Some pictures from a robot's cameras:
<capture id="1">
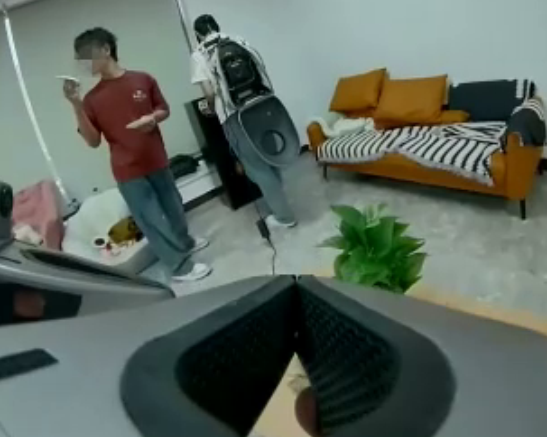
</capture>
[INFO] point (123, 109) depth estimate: 137 cm
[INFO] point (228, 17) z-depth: 239 cm
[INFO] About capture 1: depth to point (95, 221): 220 cm
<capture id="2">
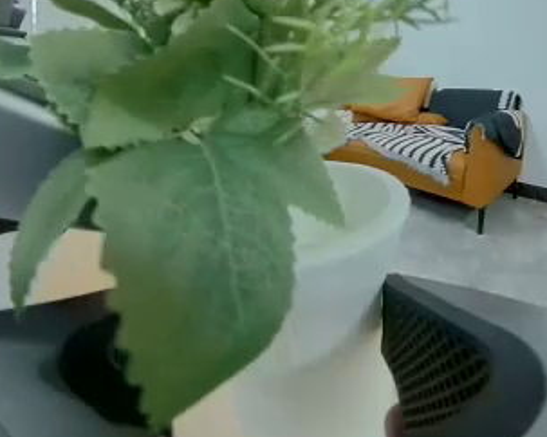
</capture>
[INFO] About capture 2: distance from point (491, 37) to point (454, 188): 99 cm
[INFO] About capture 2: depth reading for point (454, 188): 107 cm
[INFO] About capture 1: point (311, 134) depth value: 220 cm
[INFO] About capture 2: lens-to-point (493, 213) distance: 120 cm
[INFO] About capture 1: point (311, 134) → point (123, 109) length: 144 cm
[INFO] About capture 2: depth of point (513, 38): 96 cm
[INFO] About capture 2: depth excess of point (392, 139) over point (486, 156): 44 cm
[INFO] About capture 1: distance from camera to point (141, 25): 221 cm
